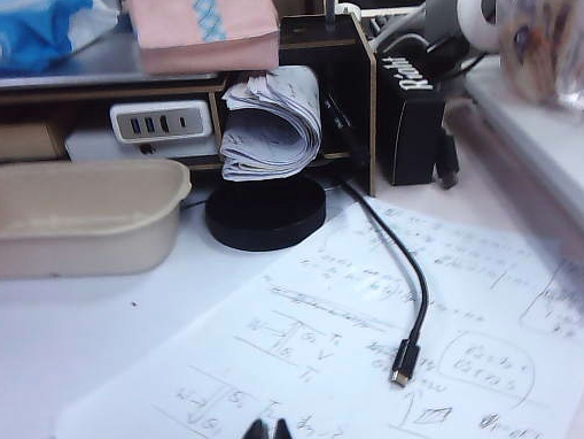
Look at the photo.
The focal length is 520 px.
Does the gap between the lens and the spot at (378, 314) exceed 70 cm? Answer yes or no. No.
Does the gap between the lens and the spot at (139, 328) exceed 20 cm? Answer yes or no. Yes.
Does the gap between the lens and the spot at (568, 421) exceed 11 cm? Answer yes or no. Yes.
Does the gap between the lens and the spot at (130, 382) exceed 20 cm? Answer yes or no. Yes.
